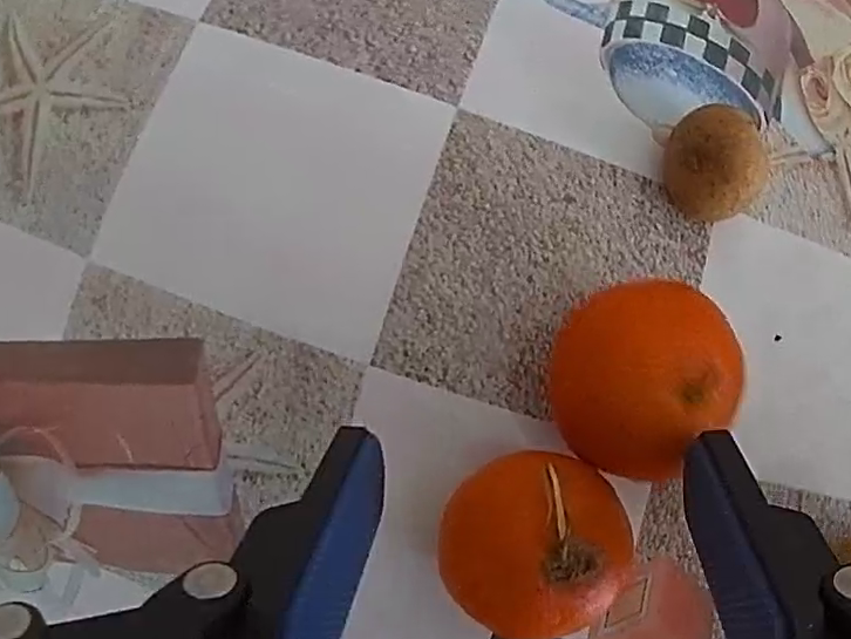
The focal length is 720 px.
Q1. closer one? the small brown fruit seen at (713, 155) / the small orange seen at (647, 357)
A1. the small orange

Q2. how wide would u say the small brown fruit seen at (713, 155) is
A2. 0.024 metres

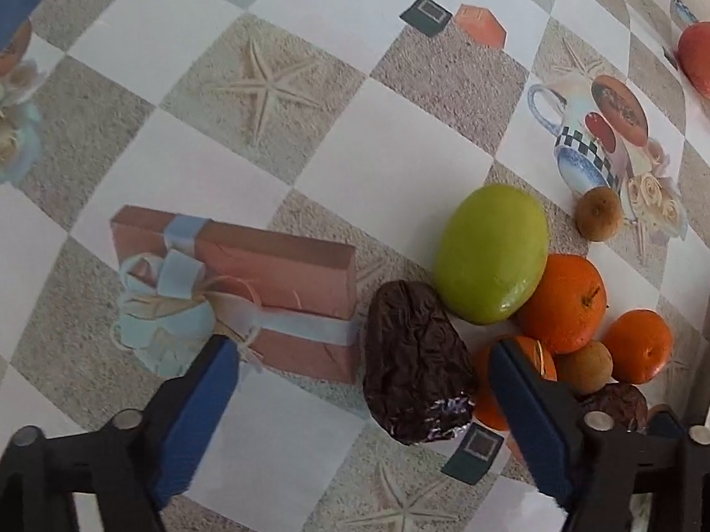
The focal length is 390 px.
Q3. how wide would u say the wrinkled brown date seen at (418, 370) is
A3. 0.033 metres

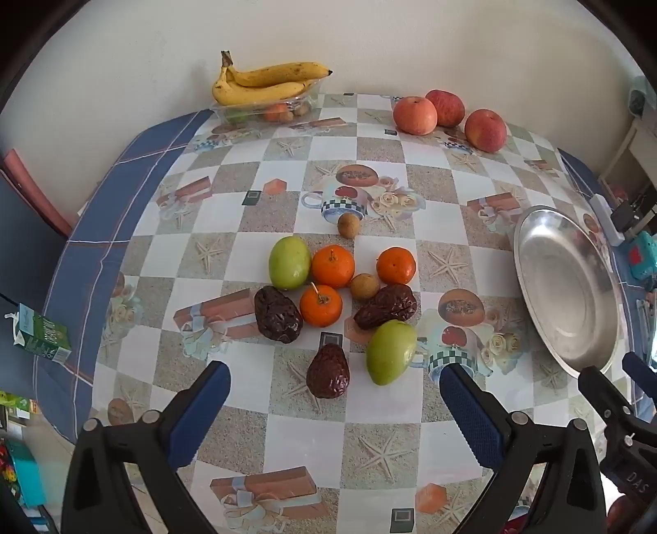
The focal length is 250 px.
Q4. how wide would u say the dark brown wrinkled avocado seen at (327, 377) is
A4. 0.032 metres

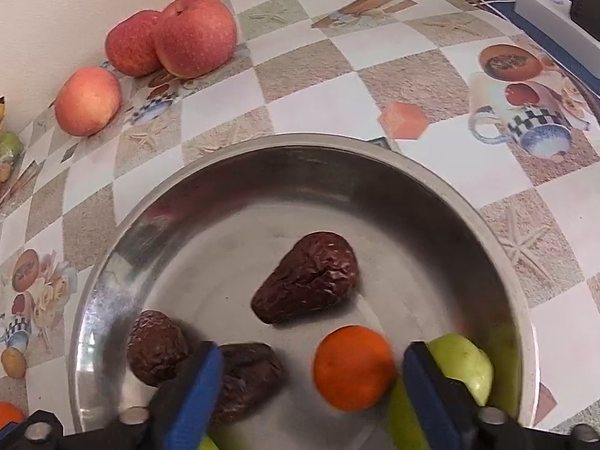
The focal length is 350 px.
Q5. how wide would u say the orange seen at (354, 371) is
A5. 0.033 metres

